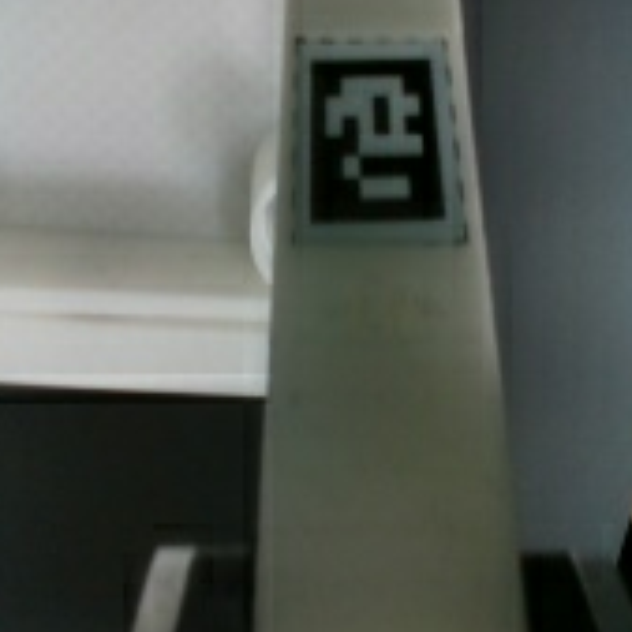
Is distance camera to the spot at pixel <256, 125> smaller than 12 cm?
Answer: no
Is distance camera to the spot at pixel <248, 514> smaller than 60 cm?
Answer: yes
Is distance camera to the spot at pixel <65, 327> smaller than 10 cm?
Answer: no
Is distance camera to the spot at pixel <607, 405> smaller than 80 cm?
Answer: yes
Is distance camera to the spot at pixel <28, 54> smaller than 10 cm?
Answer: no
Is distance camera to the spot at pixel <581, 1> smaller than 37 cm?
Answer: yes
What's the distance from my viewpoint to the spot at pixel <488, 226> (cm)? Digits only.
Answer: 28.0
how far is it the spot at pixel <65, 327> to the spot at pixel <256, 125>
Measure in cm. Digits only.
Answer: 9.0
